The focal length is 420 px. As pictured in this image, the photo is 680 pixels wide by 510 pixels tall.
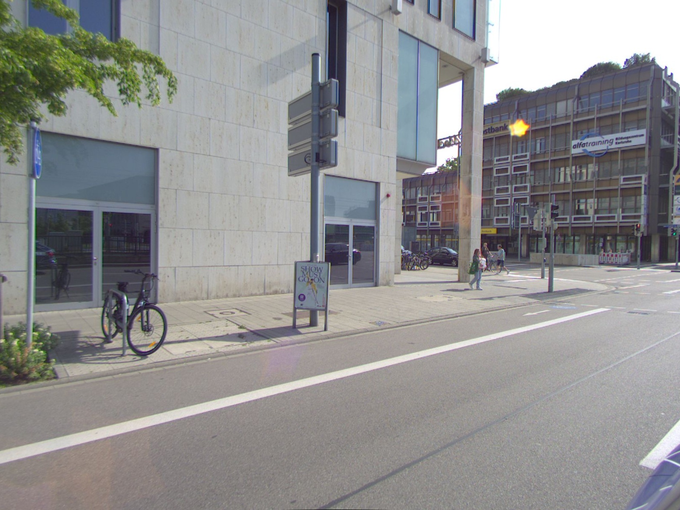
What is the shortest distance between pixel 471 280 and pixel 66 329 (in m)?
12.8

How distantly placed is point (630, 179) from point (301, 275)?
5026 centimetres

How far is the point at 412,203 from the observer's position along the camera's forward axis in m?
72.0

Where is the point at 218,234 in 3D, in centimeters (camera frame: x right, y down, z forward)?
(-315, -51, 1094)

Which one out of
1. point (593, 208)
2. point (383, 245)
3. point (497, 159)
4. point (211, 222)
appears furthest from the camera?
point (497, 159)

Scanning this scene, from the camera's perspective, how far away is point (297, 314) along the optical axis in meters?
9.22

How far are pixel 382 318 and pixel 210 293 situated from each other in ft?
15.0

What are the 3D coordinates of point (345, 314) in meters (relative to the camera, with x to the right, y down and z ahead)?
(0.12, 1.29, 9.47)

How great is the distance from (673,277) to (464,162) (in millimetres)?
13071

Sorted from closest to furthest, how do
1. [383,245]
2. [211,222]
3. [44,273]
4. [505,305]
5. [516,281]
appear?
1. [44,273]
2. [211,222]
3. [505,305]
4. [383,245]
5. [516,281]

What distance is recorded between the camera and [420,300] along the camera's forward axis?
1188cm

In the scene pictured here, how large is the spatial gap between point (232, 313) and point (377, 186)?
7.54m

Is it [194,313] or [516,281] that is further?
[516,281]

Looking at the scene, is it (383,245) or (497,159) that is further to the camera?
(497,159)

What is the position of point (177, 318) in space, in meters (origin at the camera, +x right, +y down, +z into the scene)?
(-3.23, 1.21, 8.36)

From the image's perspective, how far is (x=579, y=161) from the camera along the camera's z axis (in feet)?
166

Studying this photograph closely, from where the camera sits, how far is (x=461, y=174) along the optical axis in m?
19.3

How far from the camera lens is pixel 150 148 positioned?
32.3 feet

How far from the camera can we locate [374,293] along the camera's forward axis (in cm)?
1270

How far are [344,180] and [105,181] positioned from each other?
7010 millimetres

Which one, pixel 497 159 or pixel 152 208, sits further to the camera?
pixel 497 159

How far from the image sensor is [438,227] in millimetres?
69121

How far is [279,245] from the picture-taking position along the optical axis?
1215 centimetres
